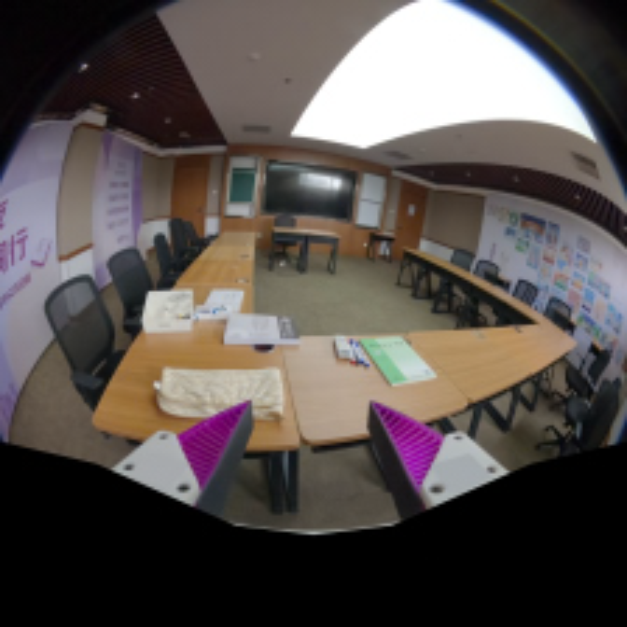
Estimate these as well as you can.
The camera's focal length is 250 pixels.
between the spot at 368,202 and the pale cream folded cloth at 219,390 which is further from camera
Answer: The spot at 368,202.
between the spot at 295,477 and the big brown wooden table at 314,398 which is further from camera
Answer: The spot at 295,477.
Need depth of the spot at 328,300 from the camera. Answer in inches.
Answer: 134.4 inches.
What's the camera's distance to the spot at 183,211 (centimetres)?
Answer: 494.6 centimetres.
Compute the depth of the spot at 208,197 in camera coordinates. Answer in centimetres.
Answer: 497.4 centimetres.
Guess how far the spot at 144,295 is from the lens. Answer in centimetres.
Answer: 152.2 centimetres.
